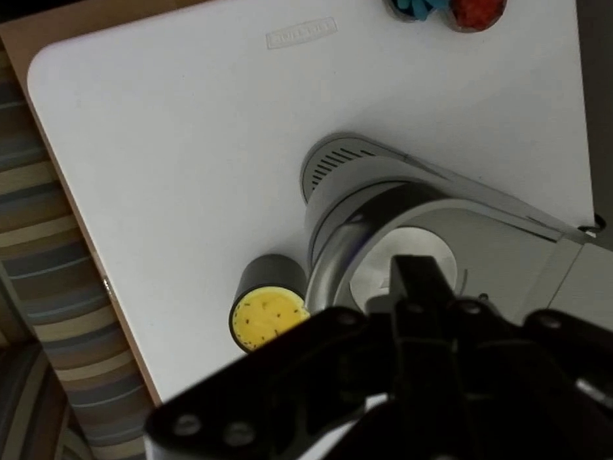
Q1. camera distance: the spot at pixel x=85, y=61 less than the spot at pixel x=59, y=436?
A1. yes

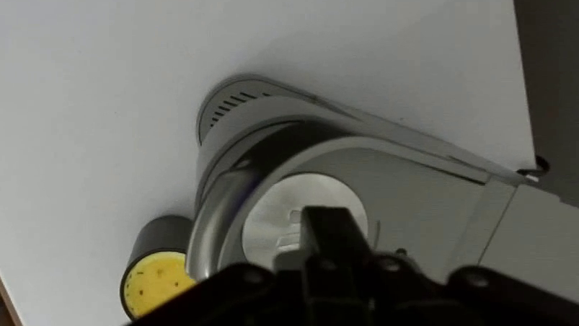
Q2. camera distance: the spot at pixel x=201, y=29 less than the spot at pixel x=547, y=210?
A2. no

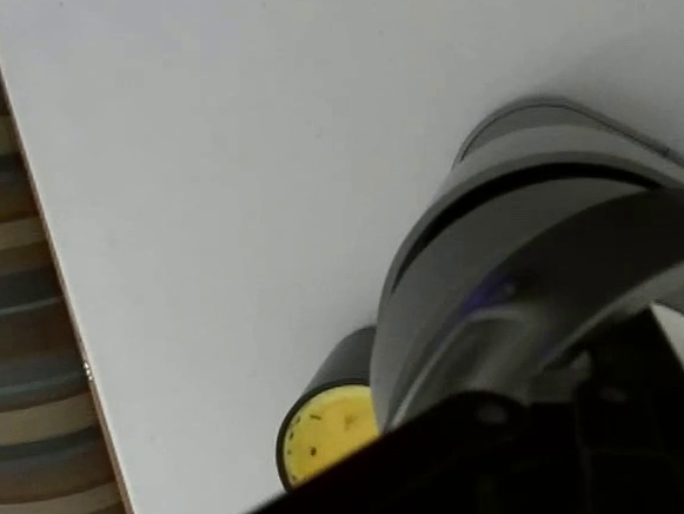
Q3. camera distance: the spot at pixel x=120, y=262 less than the spot at pixel x=73, y=500?
A3. yes

